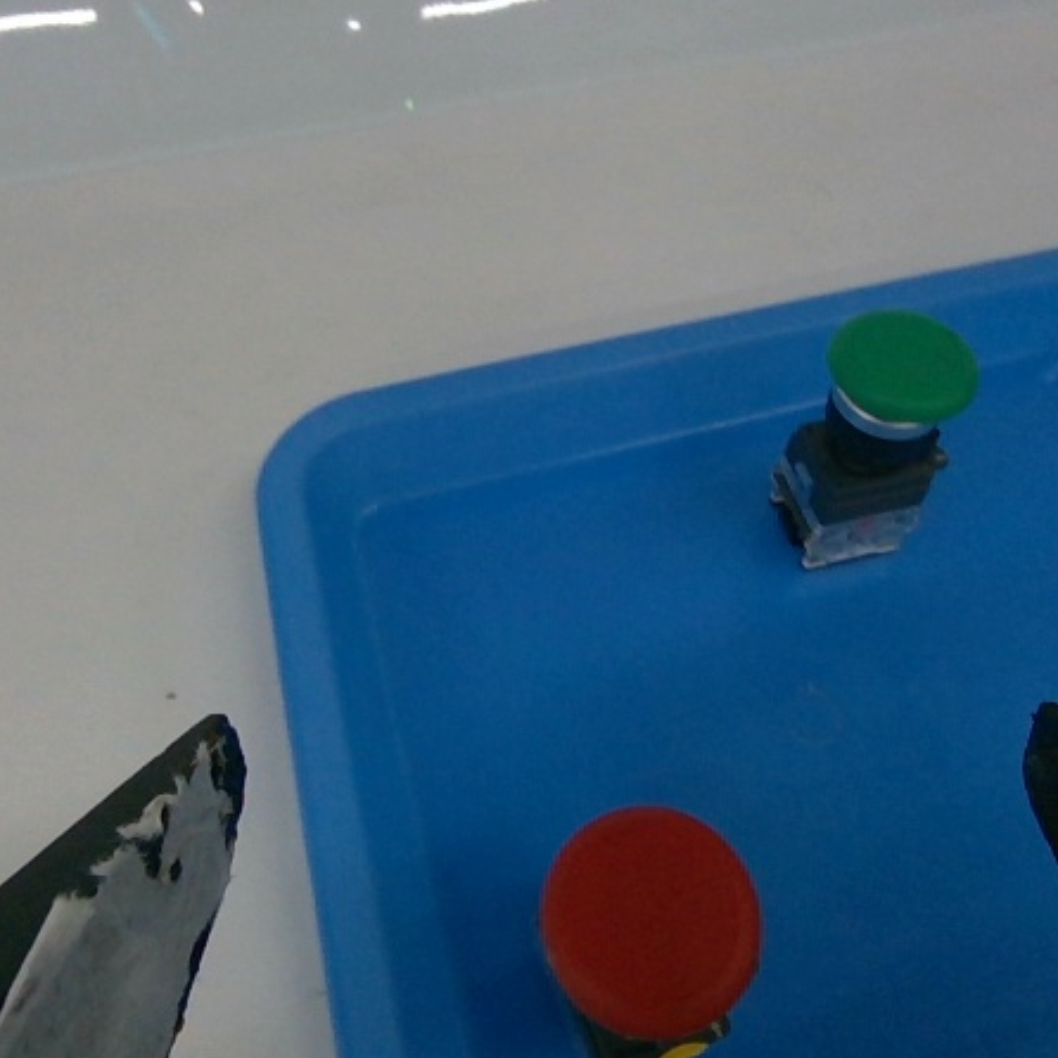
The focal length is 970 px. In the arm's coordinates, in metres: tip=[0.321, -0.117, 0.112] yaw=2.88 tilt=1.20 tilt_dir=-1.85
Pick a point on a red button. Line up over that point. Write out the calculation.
Red button: pixel (651, 923)
Spot straight below the gripper: (609, 947)
Offset right in the image ≈ 0.007 m
Offset up in the image ≈ 0.003 m
Image right, in the arm's axes = (cos(yaw), sin(yaw)) = (cos(2.88), sin(2.88)) = (-0.966, 0.259)
Image up, in the arm's axes = (-sin(yaw), cos(yaw)) = (-0.259, -0.966)
Move = offset right × image right + offset up × image up = 0.007 × (-0.966, 0.259) + 0.003 × (-0.259, -0.966) = (-0.008, -0.001) m
Goal = tip + move = (0.321, -0.117) + (-0.008, -0.001) = (0.313, -0.118) m
Length of the move = √((-0.008)² + (-0.001)²) = 0.008 m
Already lined up (within 0.02 m)? 0.008 < 0.02, so yes
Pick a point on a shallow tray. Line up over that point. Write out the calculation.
Shallow tray: pixel (295, 556)
Spot straight below the gripper: (609, 947)
Offset right in the image ≈ -0.076 m
Offset up in the image ≈ 0.111 m
Image right, in the arm's axes = (cos(yaw), sin(yaw)) = (cos(2.88), sin(2.88)) = (-0.966, 0.259)
Image up, in the arm's axes = (-sin(yaw), cos(yaw)) = (-0.259, -0.966)
Move = offset right × image right + offset up × image up = -0.076 × (-0.966, 0.259) + 0.111 × (-0.259, -0.966) = (0.045, -0.127) m
Goal = tip + move = (0.321, -0.117) + (0.045, -0.127) = (0.366, -0.244) m
Length of the move = √(0.045² + (-0.127)²) = 0.135 m
Already lined up (within 0.02 m)? 0.135 ≥ 0.02, so no
